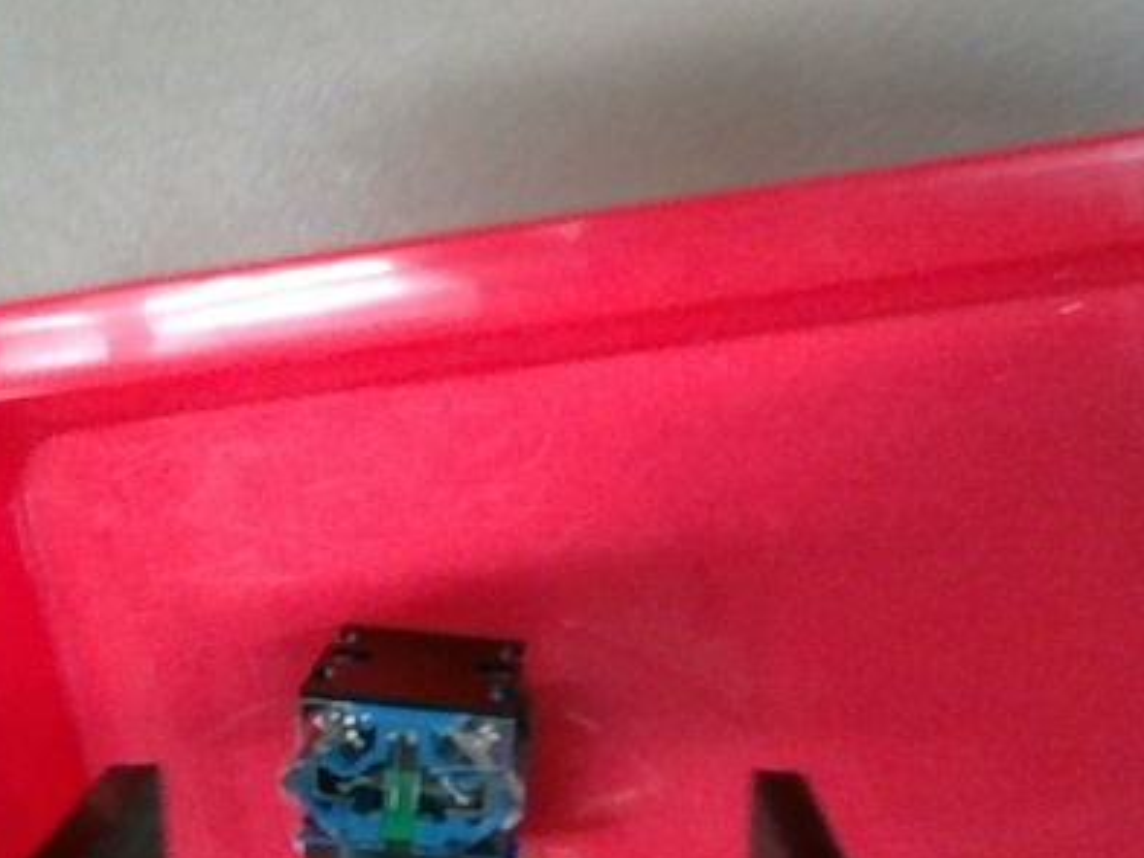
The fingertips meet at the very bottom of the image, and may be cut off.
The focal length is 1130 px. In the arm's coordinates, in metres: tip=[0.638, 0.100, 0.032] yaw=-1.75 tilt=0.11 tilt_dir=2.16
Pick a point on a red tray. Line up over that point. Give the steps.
Red tray: pixel (999, 495)
Going straight down, the gripper lands at: (461, 830)
Gap right in the picture ≈ 0.085 m
Gap up in the picture ≈ 0.045 m
Picture right, in the arm's axes = (cos(yaw), sin(yaw)) = (cos(-1.75), sin(-1.75)) = (-0.178, -0.984)
Picture up, in the arm's axes = (-sin(yaw), cos(yaw)) = (0.984, -0.178)
Move = gap right × picture right + gap up × picture up = 0.085 × (-0.178, -0.984) + 0.045 × (0.984, -0.178) = (0.029, -0.092) m
New position = tip + move = (0.638, 0.100) + (0.029, -0.092) = (0.667, 0.008) m
Length of the move = √(0.029² + (-0.092)²) = 0.096 m
Lined up before moving (within 0.02 m)? 0.096 ≥ 0.02, so no
